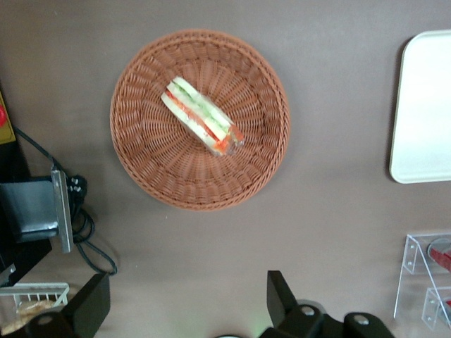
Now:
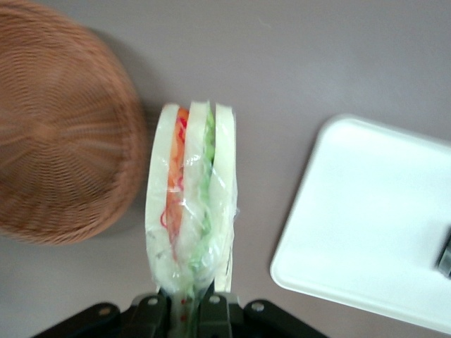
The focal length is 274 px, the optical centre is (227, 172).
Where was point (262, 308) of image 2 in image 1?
on the gripper
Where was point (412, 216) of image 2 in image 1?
out of view
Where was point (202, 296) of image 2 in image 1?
on the gripper
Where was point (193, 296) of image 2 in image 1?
moved
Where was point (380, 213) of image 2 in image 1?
out of view
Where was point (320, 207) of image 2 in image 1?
[413, 108]
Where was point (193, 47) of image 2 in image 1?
[287, 22]
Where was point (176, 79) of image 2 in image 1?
[281, 50]
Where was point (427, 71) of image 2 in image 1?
out of view
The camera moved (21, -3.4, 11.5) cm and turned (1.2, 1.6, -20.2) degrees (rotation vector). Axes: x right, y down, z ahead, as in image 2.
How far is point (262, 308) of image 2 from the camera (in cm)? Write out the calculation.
Match in image 1: it moves with the camera, so can't triangulate
Depth ≈ 10.6 cm
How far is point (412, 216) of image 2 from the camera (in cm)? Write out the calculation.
Match in image 1: out of view, so can't triangulate
Depth ≈ 38.7 cm
